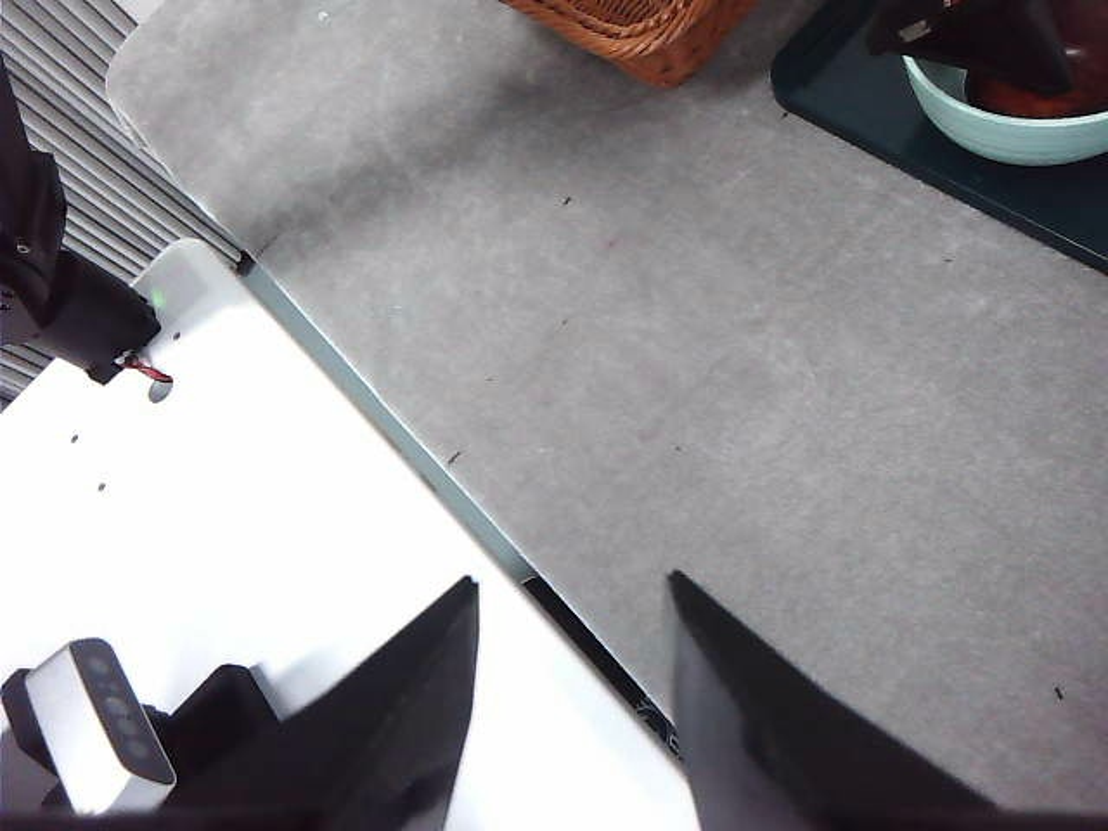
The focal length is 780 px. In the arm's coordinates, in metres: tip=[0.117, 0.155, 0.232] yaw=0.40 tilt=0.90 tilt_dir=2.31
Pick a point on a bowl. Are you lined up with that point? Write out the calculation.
Bowl: pixel (1022, 128)
Going straight down, the gripper lands at: (783, 722)
Error right in the picture ≈ 0.120 m
Error up in the picture ≈ 0.202 m
Picture right, in the arm's axes = (cos(yaw), sin(yaw)) = (cos(0.40), sin(0.40)) = (0.921, 0.389)
Picture up, in the arm's axes = (-sin(yaw), cos(yaw)) = (-0.389, 0.921)
Move = error right × picture right + error up × picture up = 0.120 × (0.921, 0.389) + 0.202 × (-0.389, 0.921) = (0.032, 0.233) m
Target = tip + move = (0.117, 0.155) + (0.032, 0.233) = (0.149, 0.388) m
Length of the move = √(0.032² + 0.233²) = 0.235 m
Lined up (within 0.02 m)? 0.235 ≥ 0.02, so no
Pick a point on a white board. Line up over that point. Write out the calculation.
White board: pixel (210, 520)
Going straight down, the gripper lands at: (783, 722)
Error right in the picture ≈ -0.300 m
Error up in the picture ≈ 0.112 m
Picture right, in the arm's axes = (cos(yaw), sin(yaw)) = (cos(0.40), sin(0.40)) = (0.921, 0.389)
Picture up, in the arm's axes = (-sin(yaw), cos(yaw)) = (-0.389, 0.921)
Move = error right × picture right + error up × picture up = -0.300 × (0.921, 0.389) + 0.112 × (-0.389, 0.921) = (-0.320, -0.014) m
Target = tip + move = (0.117, 0.155) + (-0.320, -0.014) = (-0.203, 0.141) m
Length of the move = √((-0.320)² + (-0.014)²) = 0.320 m
Lined up already (within 0.02 m)? 0.320 ≥ 0.02, so no
